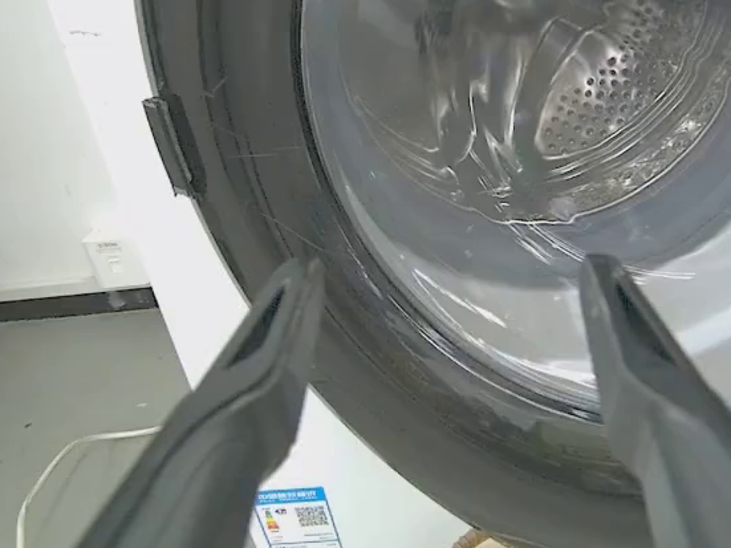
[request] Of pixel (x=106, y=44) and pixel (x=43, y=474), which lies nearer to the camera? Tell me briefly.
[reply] Depth-wise, of pixel (x=106, y=44) and pixel (x=43, y=474), the nearer is pixel (x=106, y=44).
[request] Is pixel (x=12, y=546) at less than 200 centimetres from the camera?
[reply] yes
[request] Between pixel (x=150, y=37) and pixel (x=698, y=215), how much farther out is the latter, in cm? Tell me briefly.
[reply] Relative to pixel (x=150, y=37), pixel (x=698, y=215) is further back by 7 centimetres.
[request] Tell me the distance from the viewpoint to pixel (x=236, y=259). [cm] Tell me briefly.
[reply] In camera coordinates, pixel (x=236, y=259) has a depth of 42 centimetres.
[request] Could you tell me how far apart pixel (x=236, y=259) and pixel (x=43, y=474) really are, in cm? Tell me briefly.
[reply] The estimated distance from pixel (x=43, y=474) to pixel (x=236, y=259) is 65 centimetres.
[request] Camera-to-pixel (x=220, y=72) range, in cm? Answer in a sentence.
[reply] From the look of it, pixel (x=220, y=72) is 38 centimetres from the camera.
